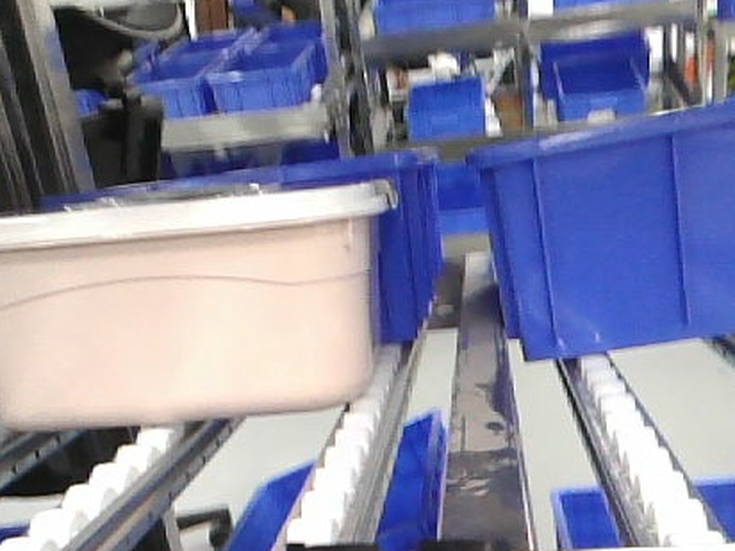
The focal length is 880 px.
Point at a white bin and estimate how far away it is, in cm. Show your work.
Position in the image: (172, 311)
Edges: (152, 202), (171, 420)
Apparent size = √((171 − 152)² + (420 − 202)²) = 219 px
Real size ≈ 14.8 cm
Depth = focal length × real size / apparent size = 880 × 14.8 / 219 = 59.5 cm
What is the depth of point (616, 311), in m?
0.676
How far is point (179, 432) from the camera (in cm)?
61.1
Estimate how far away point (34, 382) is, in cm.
58.9
